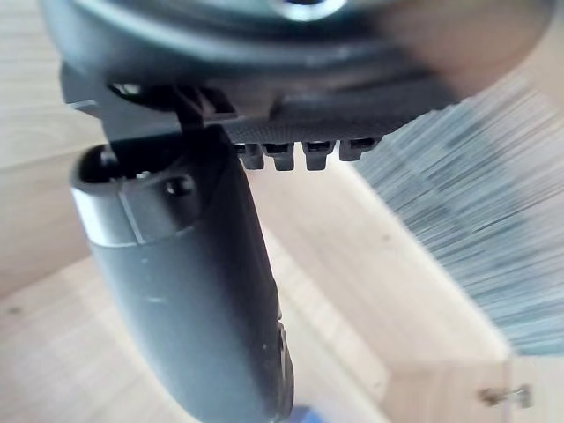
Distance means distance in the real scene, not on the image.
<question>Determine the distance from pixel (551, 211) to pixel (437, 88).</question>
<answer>63.7 centimetres.</answer>
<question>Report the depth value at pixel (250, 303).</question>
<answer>6.9 centimetres.</answer>
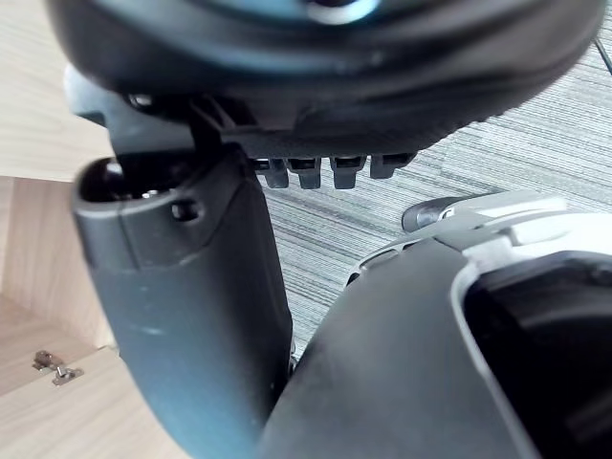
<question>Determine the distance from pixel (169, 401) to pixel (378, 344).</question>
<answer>4.8 centimetres.</answer>
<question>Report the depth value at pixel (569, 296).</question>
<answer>7.9 centimetres.</answer>
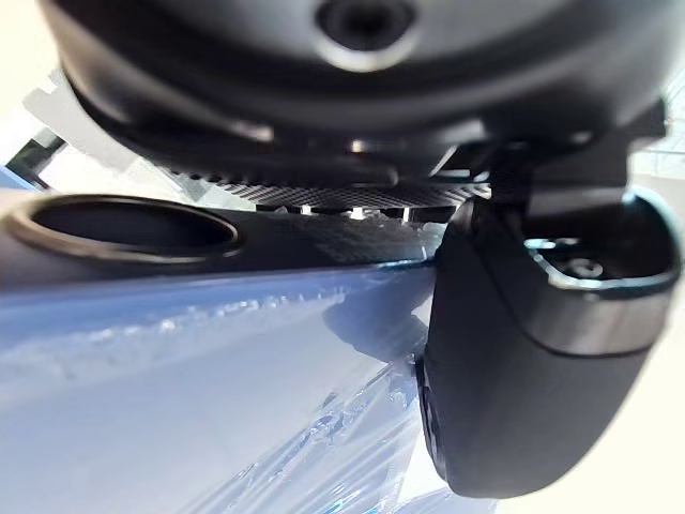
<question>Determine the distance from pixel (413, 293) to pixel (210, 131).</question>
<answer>5.3 centimetres.</answer>
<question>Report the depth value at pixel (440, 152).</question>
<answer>5.3 centimetres.</answer>
